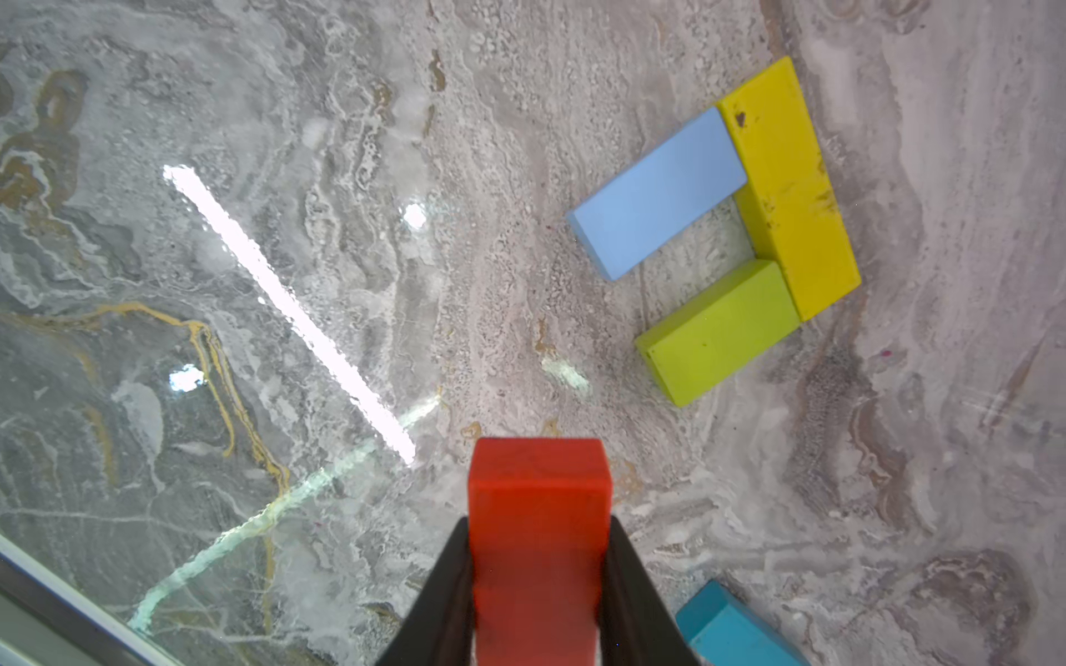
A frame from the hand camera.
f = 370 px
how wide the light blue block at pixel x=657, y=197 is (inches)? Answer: 1.1
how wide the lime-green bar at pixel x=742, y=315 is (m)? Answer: 0.032
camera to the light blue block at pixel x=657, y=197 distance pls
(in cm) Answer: 13.3
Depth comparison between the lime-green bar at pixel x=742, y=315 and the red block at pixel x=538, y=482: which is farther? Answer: lime-green bar
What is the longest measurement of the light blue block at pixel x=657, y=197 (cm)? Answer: 6.2
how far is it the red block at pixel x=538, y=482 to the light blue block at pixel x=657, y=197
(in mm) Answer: 102
